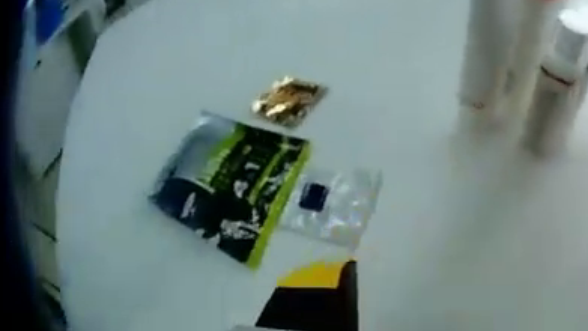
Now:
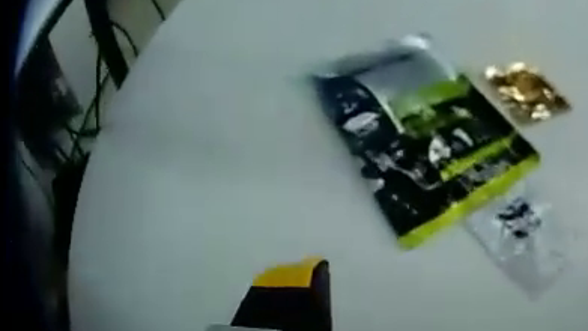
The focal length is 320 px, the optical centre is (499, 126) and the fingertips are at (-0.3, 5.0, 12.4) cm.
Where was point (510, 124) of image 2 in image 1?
[281, 133]
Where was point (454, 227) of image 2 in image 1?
[277, 233]
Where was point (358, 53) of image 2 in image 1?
[169, 157]
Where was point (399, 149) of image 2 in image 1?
[219, 204]
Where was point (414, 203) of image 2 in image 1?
[244, 235]
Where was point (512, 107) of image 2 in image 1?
[280, 120]
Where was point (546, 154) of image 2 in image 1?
[316, 138]
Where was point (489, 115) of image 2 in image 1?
[264, 138]
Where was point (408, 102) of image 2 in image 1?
[209, 167]
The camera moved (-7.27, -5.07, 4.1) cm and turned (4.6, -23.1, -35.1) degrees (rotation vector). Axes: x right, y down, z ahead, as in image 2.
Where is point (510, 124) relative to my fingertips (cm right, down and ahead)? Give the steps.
In image 1: (281, 133)
Lens distortion: too large to triangulate
Depth ≈ 24.5 cm
Right of the camera = (x - centre x) · depth / focal length = (510 - 499) · 24.5 / 320 = 0.8 cm
Down from the camera = (y - centre y) · depth / focal length = (124 - 126) · 24.5 / 320 = -0.2 cm
Offset = (right, down, depth) - fingertips = (0.8, -0.2, 24.5) - (-0.3, 5.0, 12.4) = (1.1, -5.2, 12.1) cm
Would closing now pinch that exact spot? no
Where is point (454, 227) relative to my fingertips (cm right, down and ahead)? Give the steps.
In image 1: (277, 233)
Lens distortion: too large to triangulate
Depth ≈ 18.2 cm
Right of the camera ≈ -2.6 cm
Down from the camera ≈ 6.0 cm
Offset = (right, down, depth) - fingertips = (-2.6, 6.0, 18.2) - (-0.3, 5.0, 12.4) = (-2.3, 1.0, 5.8) cm
Would closing now pinch that exact spot? no
